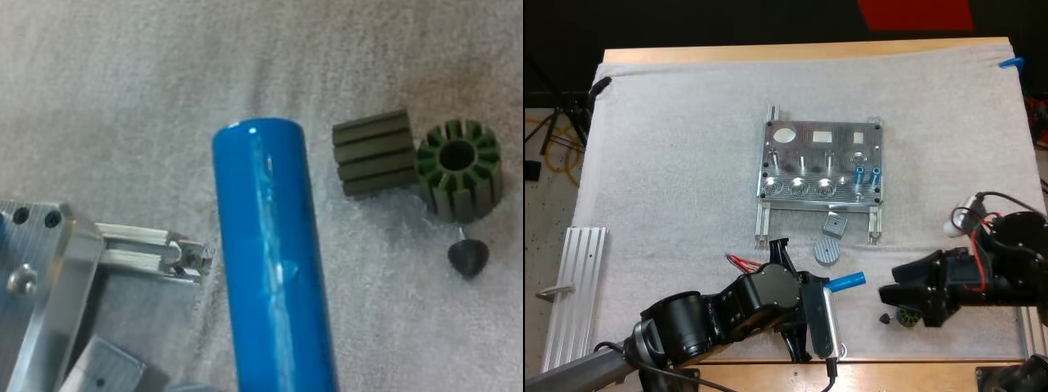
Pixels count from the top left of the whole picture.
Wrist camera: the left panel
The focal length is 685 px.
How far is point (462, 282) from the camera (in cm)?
35.3
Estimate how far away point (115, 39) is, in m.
0.493
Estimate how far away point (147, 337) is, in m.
0.401
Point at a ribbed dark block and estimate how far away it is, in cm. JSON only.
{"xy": [373, 152], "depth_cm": 35.9}
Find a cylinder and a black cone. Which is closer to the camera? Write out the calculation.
Cylinder: at (277, 311), depth ≈ 10.1 cm
Black cone: at (469, 256), depth ≈ 34.0 cm
Comparison: 10.1 < 34.0
Closer: cylinder
